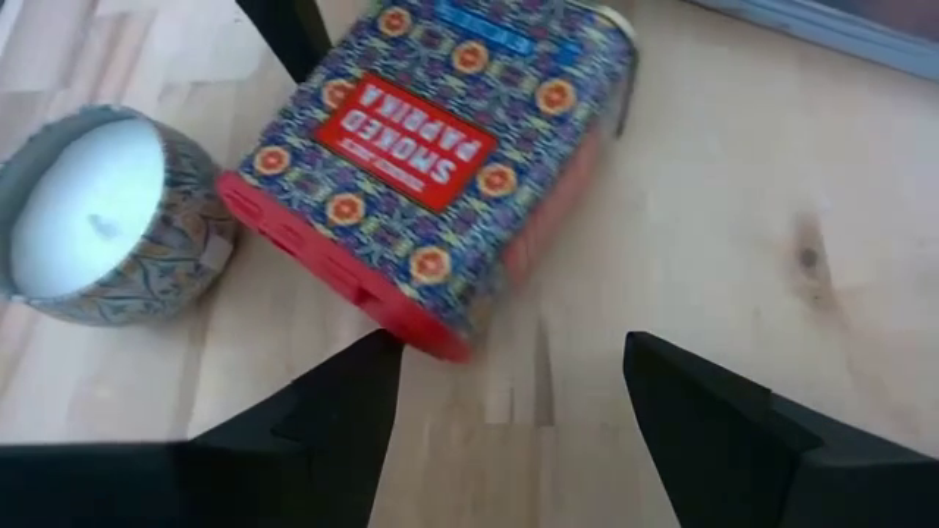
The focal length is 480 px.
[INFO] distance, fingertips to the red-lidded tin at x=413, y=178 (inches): 1.8
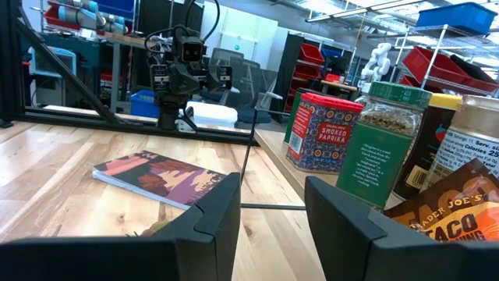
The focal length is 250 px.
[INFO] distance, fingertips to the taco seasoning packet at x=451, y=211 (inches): 6.0
